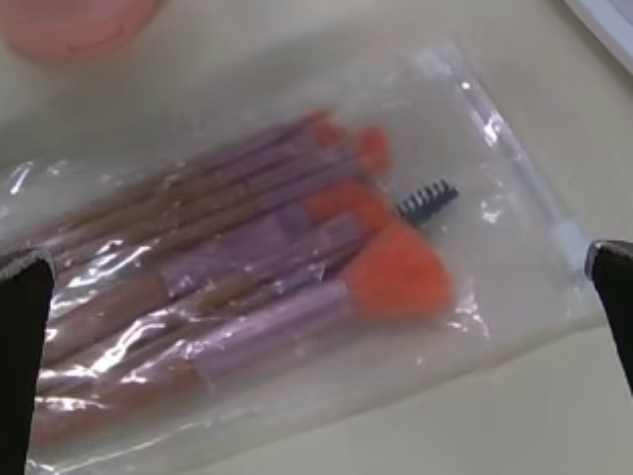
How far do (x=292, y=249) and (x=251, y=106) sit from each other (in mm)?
49

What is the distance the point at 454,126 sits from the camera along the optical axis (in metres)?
0.211

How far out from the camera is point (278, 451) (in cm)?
16.9

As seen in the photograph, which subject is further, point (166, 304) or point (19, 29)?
point (19, 29)

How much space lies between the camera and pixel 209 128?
20.8 cm

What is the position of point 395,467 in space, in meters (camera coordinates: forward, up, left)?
(0.169, -0.048, -0.016)

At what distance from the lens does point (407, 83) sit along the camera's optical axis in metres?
0.217

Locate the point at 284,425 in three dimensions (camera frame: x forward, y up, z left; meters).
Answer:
(0.172, -0.040, 0.007)

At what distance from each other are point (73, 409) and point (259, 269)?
0.051 metres

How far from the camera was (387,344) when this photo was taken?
0.181m

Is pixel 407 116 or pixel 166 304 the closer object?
pixel 166 304

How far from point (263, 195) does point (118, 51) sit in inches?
2.60

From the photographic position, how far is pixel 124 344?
175 mm

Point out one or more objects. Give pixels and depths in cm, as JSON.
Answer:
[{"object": "pouch", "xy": [243, 267], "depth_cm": 18.3}]

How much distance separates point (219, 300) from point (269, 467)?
0.038 meters

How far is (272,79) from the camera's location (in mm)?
217

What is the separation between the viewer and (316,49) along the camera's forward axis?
0.223 meters
